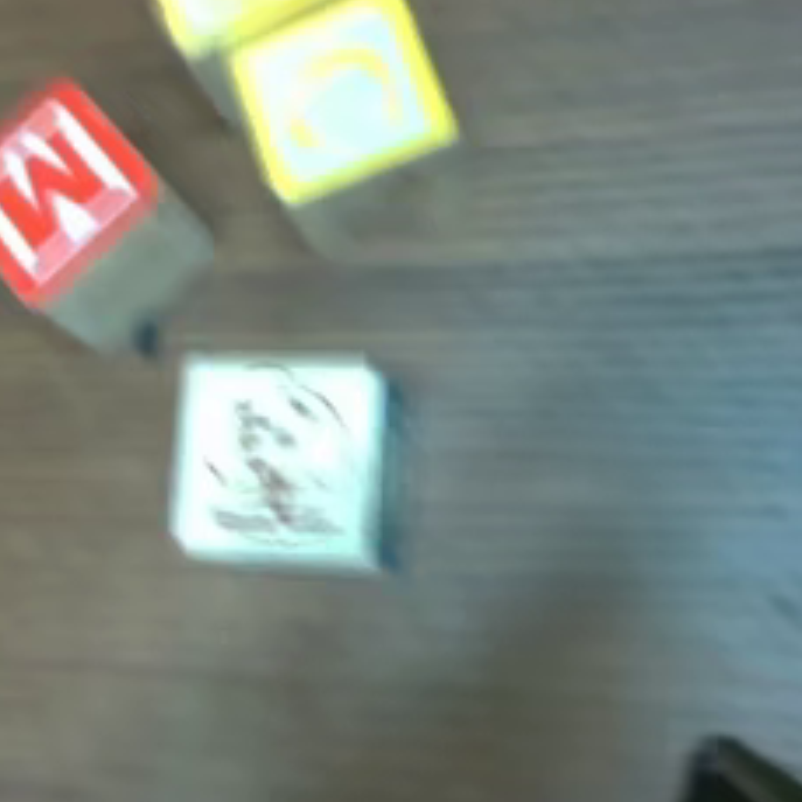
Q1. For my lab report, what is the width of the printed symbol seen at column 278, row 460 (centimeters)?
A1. The printed symbol seen at column 278, row 460: about 2.1 centimeters.

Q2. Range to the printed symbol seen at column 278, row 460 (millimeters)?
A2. Maybe 170 millimeters.

